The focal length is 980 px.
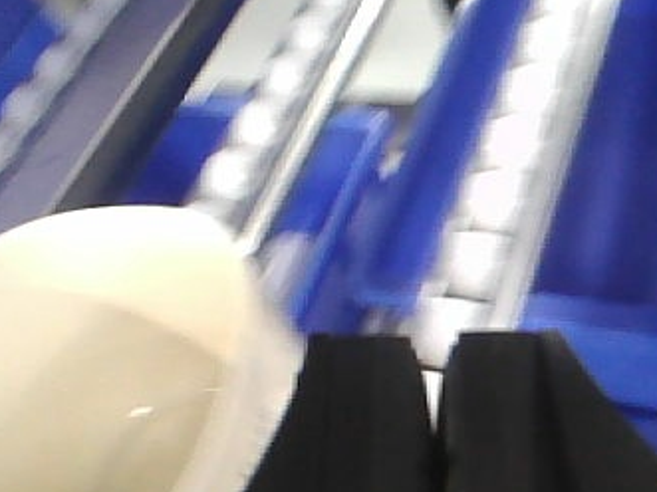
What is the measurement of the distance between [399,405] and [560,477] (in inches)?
0.69

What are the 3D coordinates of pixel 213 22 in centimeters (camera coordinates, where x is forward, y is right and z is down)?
(61.5, -7.2, -14.0)

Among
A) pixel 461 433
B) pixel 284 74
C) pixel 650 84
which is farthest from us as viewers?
pixel 650 84

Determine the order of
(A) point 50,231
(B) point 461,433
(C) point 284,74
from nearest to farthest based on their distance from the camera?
(B) point 461,433
(A) point 50,231
(C) point 284,74

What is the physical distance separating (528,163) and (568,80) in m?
0.056

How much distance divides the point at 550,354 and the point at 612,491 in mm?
22

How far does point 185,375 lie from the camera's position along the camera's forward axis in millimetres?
387

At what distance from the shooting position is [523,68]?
487mm

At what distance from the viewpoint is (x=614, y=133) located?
869mm

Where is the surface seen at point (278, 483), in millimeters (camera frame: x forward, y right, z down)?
(89, -4, 20)

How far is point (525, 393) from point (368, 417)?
1.6 centimetres

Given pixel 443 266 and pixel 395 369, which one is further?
pixel 443 266

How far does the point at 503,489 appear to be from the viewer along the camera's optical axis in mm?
89

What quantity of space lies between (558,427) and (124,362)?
307mm

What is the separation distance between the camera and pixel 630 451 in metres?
0.088

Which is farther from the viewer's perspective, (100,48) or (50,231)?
(100,48)

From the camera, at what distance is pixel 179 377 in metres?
0.388

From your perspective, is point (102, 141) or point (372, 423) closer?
point (372, 423)

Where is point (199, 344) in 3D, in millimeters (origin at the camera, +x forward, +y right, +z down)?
(374, -46, 35)

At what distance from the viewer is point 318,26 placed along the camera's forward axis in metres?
0.574

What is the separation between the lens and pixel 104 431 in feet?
1.284

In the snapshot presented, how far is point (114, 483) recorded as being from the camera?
392mm

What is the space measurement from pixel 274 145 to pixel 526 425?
0.438 metres
